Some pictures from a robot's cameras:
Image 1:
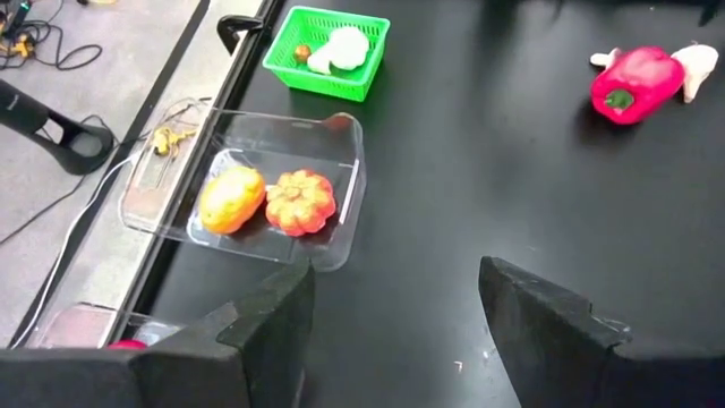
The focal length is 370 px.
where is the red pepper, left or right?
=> Right.
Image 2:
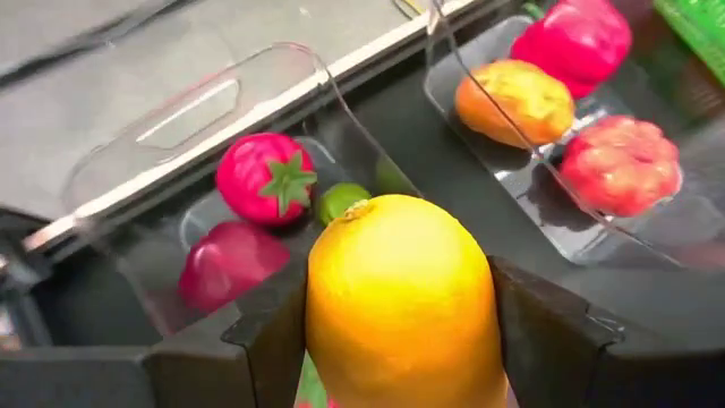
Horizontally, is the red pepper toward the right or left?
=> Right.
